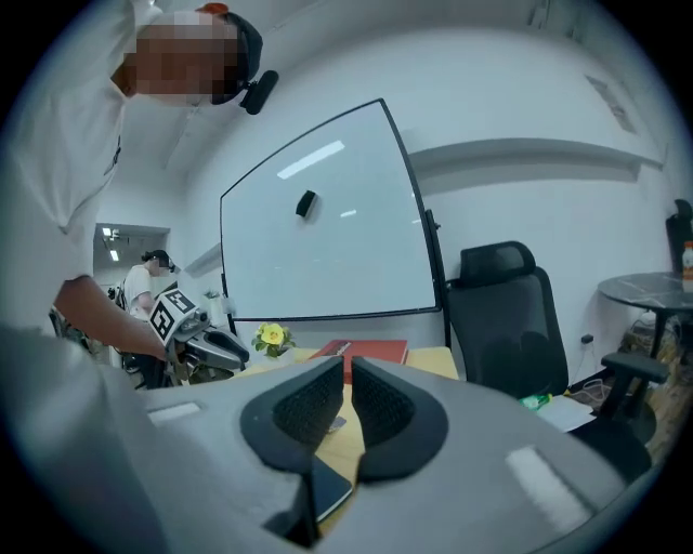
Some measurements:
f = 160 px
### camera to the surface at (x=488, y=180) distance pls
23.6 in

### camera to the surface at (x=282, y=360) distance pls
15.9 in

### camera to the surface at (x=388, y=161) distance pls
20.6 in

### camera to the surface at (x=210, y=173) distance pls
54.5 in

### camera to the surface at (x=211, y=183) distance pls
53.5 in

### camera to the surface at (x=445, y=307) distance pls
19.0 in

